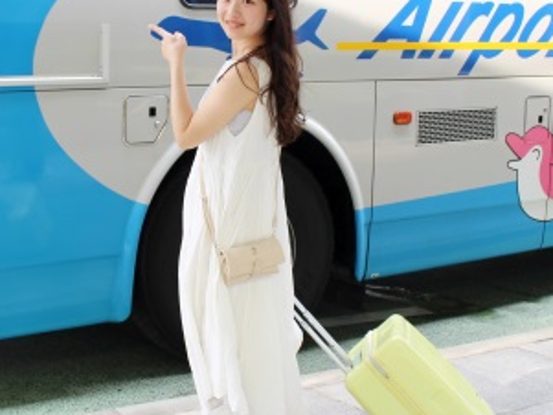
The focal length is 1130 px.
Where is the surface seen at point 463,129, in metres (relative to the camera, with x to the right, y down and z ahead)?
(1.00, -0.42, 6.08)

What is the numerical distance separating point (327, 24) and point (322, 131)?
1.68 ft

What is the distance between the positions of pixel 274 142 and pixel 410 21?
2.31m

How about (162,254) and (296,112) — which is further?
(162,254)

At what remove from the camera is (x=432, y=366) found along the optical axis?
3.93 metres

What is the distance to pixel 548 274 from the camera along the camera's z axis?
781 centimetres

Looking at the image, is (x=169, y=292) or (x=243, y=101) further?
(x=169, y=292)

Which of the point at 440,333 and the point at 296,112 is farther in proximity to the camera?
the point at 440,333

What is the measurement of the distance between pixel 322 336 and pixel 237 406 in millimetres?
685

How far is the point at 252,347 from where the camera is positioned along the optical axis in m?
3.64

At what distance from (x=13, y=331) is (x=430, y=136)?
2409 mm

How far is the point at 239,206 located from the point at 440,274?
4364 mm

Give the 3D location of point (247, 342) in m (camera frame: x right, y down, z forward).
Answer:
(-0.10, 0.43, 3.64)

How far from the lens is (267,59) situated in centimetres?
352

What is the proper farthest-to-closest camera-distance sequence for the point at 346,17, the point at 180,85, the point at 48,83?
the point at 346,17 > the point at 48,83 > the point at 180,85

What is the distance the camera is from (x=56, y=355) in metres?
5.66

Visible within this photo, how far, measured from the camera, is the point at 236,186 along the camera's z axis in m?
3.56

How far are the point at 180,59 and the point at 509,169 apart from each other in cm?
325

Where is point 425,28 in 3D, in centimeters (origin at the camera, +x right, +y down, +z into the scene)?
(76, -92, 576)

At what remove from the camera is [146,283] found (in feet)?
16.9

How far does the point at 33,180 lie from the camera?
4.65m

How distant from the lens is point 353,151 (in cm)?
559

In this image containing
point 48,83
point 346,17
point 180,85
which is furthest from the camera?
point 346,17
